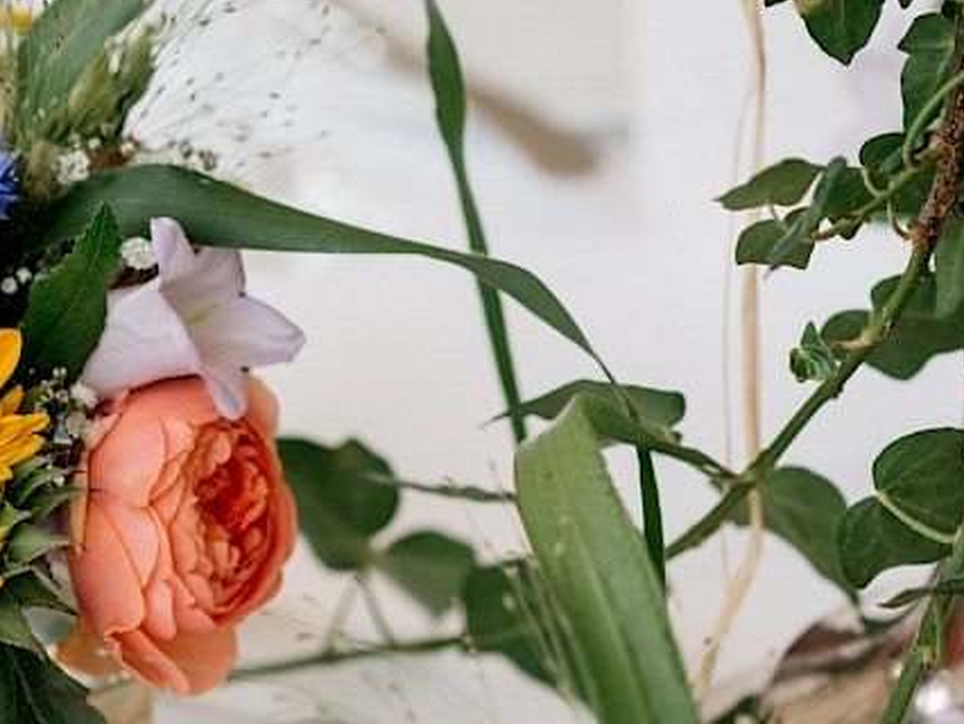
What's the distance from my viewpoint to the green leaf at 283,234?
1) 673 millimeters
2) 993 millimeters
1) 673 millimeters
